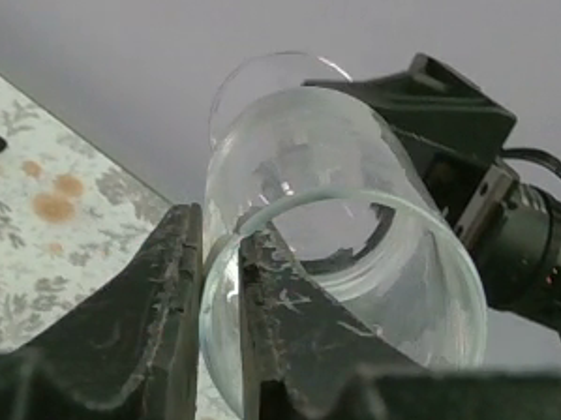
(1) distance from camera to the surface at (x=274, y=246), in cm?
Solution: 12.2 centimetres
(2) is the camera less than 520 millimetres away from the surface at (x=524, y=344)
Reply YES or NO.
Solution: NO
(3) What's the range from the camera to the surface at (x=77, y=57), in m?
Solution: 0.887 metres
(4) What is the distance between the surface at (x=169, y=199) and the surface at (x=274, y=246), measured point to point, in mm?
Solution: 757 millimetres
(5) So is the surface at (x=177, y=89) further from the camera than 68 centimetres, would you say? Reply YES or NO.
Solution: YES
